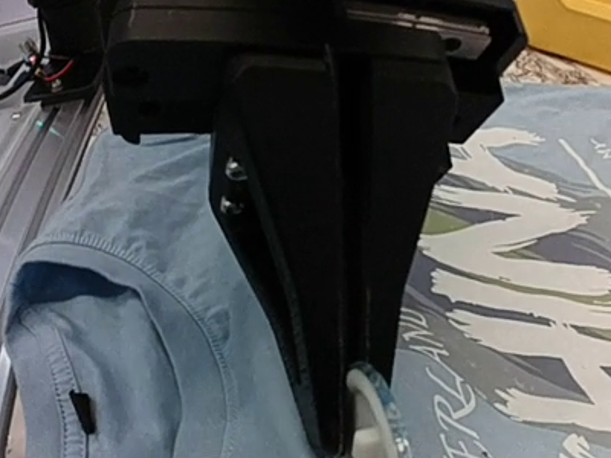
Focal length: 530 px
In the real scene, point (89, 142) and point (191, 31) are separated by 12.0 inches, point to point.
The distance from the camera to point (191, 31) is 3.7 inches.
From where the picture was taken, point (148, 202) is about 10.9 inches away.
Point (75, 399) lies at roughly 7.3 inches from the camera.
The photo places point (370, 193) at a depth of 3.9 inches.
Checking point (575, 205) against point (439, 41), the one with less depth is point (439, 41).
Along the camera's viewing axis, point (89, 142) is 14.3 inches out.
